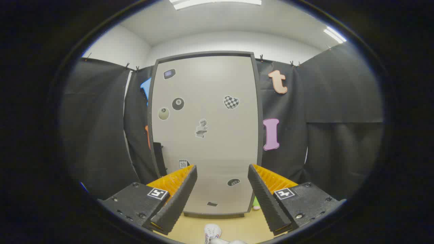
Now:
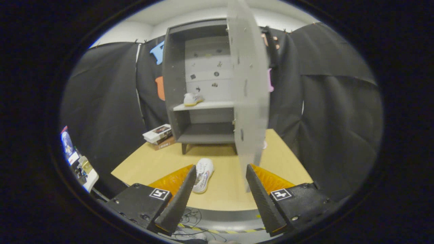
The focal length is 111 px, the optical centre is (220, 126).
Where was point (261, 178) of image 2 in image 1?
on the gripper
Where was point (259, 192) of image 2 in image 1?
on the gripper
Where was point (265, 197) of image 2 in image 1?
on the gripper
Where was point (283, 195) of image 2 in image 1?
on the gripper
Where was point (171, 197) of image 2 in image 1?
on the gripper
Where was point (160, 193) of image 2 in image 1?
on the gripper
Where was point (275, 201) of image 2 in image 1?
on the gripper
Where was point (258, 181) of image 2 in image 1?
on the gripper
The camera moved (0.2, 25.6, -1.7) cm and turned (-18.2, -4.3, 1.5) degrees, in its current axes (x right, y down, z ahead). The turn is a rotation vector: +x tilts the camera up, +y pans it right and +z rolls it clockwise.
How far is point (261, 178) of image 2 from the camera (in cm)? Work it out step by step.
Same point in image 1: it moves with the camera, so can't triangulate
Depth ≈ 10.7 cm
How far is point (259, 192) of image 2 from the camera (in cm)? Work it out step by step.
Same point in image 1: it moves with the camera, so can't triangulate
Depth ≈ 8.3 cm
